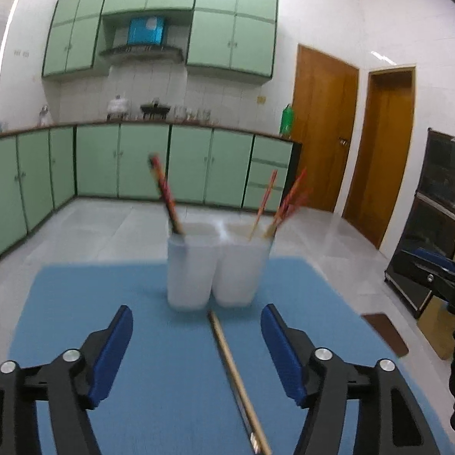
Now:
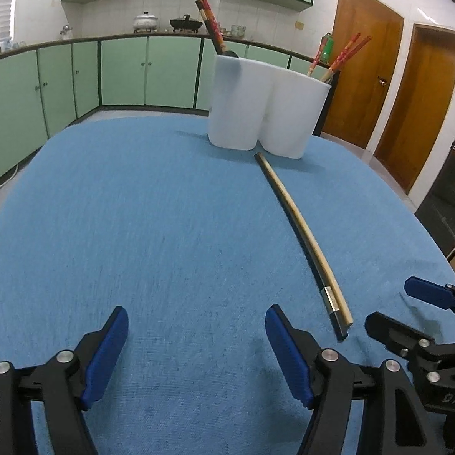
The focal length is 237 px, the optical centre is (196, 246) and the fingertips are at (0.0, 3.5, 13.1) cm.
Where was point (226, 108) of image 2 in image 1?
[180, 277]
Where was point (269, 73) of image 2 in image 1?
[213, 250]
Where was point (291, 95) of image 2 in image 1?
[236, 260]
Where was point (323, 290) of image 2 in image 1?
[250, 435]
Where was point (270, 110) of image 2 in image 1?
[219, 271]
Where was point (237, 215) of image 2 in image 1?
[188, 387]
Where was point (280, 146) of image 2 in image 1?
[231, 296]
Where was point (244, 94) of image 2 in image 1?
[193, 270]
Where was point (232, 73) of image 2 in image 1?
[181, 254]
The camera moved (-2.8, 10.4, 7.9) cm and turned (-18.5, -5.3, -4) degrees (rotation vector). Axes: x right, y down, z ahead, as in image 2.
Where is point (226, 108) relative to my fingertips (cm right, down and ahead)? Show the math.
Match in image 1: (180, 277)
Lens distortion: too large to triangulate
Depth by eye ~ 24.1 cm
Right of the camera ~ 3.6 cm
Down from the camera ~ -16.1 cm
From the fingertips = (right, down, depth) - fingertips = (3.6, -16.1, 24.1) - (0.0, 3.5, 13.1) = (3.6, -19.6, 11.0) cm
Between the fingers? no
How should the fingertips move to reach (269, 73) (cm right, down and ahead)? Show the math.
Match in image 1: (213, 250)
Lens distortion: too large to triangulate
Depth by eye ~ 20.1 cm
Right of the camera ~ 8.1 cm
Down from the camera ~ -19.2 cm
From the fingertips = (right, down, depth) - fingertips = (8.1, -19.2, 20.1) - (0.0, 3.5, 13.1) = (8.1, -22.7, 7.0) cm
Between the fingers? no
